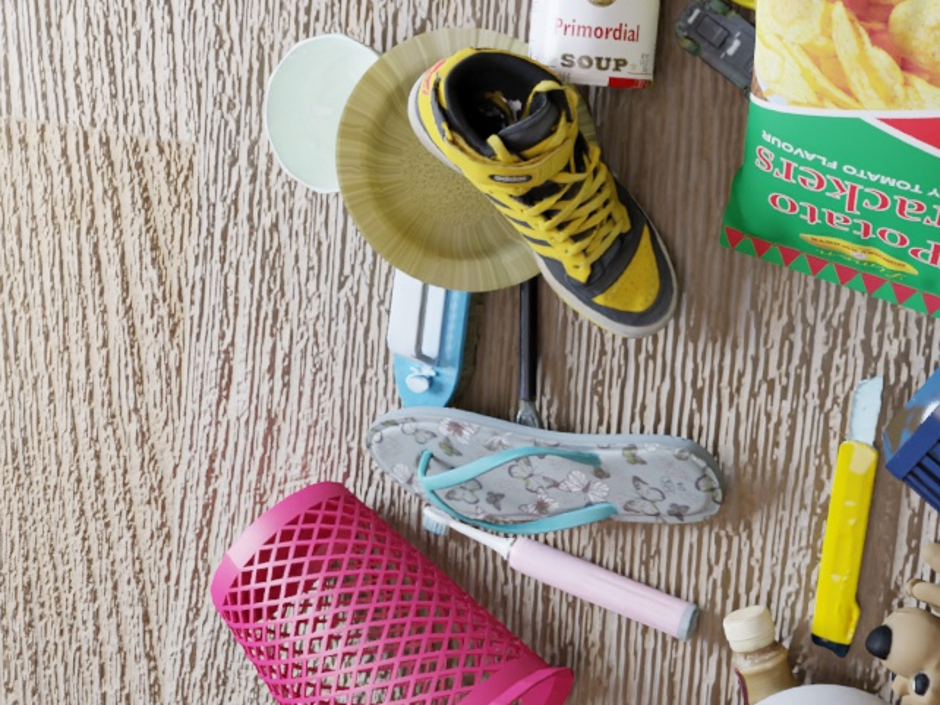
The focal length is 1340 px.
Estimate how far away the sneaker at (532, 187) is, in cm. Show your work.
Opposite edges: (438, 61), (669, 321)
Actual size parallel to the image plane ~ 22.6 cm
Size in the image = sqrt((669 - 438)**2 + (321 - 61)**2) = 348 px
Distance from the camera = focal length * actual size / size in the image = 1340 * 22.6 / 348 = 87.0 cm
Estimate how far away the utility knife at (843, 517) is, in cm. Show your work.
Opposite edges: (869, 378), (832, 651)
Actual size parallel to the image plane ~ 18.1 cm
Size in the image = sqrt((869 - 832)**2 + (651 - 378)**2) = 275 px
Distance from the camera = focal length * actual size / size in the image = 1340 * 18.1 / 275 = 88.2 cm
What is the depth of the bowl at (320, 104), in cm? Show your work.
Opposite edges: (340, 34), (295, 180)
Actual size parallel to the image plane ~ 11.4 cm
Size in the image = sqrt((340 - 295)**2 + (180 - 34)**2) = 153 px
Distance from the camera = focal length * actual size / size in the image = 1340 * 11.4 / 153 = 99.8 cm
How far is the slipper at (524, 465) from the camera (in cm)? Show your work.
Opposite edges: (366, 446), (725, 494)
Actual size parallel to the image plane ~ 25.5 cm
Size in the image = sqrt((725 - 366)**2 + (494 - 446)**2) = 362 px
Distance from the camera = focal length * actual size / size in the image = 1340 * 25.5 / 362 = 94.4 cm
